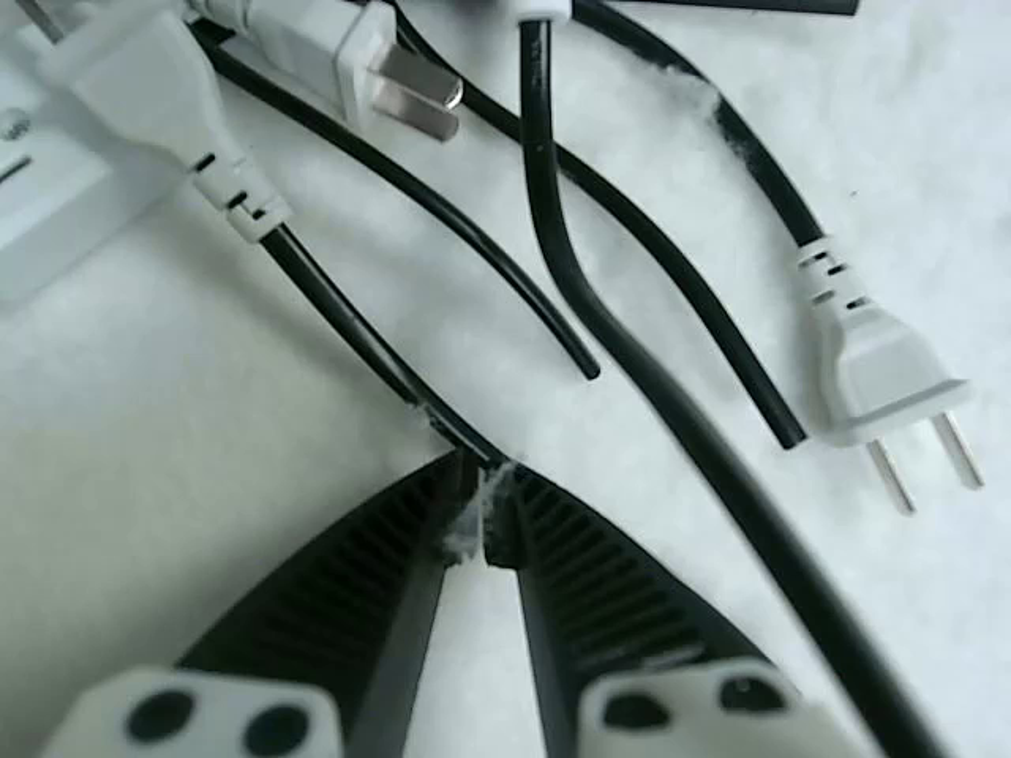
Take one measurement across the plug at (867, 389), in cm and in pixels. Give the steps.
True size ≈ 2.5 cm
Edges: (830, 425), (922, 337)
Size in pixels = √((922 - 830)² + (425 - 337)²) = 127 px
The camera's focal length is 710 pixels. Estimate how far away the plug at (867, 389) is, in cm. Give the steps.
Depth = focal length × true size / size in pixels = 710 × 2.5 / 127 = 14.0 cm
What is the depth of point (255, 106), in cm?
13.7
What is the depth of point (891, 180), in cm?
14.4
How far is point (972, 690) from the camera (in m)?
0.137
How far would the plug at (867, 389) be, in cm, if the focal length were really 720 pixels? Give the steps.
Depth = focal length × true size / size in pixels = 720 × 2.5 / 127 = 14.2 cm
